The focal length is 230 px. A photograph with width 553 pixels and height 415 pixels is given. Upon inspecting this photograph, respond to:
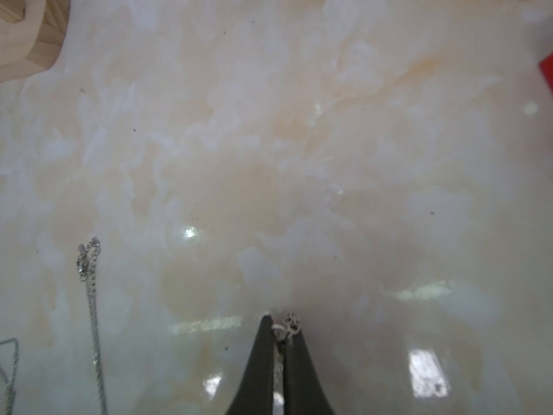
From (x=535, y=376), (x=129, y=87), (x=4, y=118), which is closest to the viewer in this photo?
(x=535, y=376)

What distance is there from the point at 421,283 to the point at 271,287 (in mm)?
60

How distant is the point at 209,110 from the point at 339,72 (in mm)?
64

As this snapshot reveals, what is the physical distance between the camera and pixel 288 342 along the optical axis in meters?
0.082

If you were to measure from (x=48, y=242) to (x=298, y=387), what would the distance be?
163 mm

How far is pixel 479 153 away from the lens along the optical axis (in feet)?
0.283

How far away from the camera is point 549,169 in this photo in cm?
8.1

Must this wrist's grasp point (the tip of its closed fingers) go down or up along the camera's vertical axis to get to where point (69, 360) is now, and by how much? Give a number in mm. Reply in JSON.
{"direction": "down", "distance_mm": 32}

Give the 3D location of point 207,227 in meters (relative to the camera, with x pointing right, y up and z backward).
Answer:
(-0.034, -0.009, -0.114)

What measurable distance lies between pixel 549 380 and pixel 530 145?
76 millimetres

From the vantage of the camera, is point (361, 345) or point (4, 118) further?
point (4, 118)

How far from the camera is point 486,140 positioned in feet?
0.282

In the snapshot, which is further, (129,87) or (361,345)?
(129,87)

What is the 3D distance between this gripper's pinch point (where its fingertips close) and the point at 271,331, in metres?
0.006

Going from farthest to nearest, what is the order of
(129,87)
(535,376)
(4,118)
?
(4,118)
(129,87)
(535,376)

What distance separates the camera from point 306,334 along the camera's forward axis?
10.0cm

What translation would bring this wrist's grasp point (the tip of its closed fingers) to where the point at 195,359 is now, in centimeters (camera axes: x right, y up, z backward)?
(-4.0, -2.0, -1.6)

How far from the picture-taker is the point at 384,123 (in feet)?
0.312

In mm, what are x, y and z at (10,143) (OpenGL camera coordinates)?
(-175, 39, -152)

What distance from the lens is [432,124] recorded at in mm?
91

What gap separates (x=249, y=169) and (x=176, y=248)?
52 mm

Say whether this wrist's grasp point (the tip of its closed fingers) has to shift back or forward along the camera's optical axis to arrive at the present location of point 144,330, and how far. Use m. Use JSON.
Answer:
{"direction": "forward", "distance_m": 0.024}

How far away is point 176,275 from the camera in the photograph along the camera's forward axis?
117mm

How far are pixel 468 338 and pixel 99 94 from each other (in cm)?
20.9

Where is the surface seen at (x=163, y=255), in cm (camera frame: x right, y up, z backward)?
(-5.8, -2.3, -11.9)

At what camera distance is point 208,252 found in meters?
0.113

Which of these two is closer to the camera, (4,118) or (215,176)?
(215,176)
